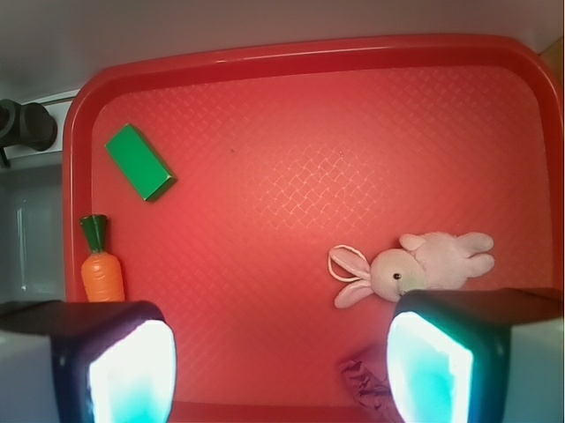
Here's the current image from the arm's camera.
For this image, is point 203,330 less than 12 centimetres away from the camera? no
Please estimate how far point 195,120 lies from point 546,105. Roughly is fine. 32 centimetres
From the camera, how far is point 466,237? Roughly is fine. 23 centimetres
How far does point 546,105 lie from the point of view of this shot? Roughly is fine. 23 centimetres
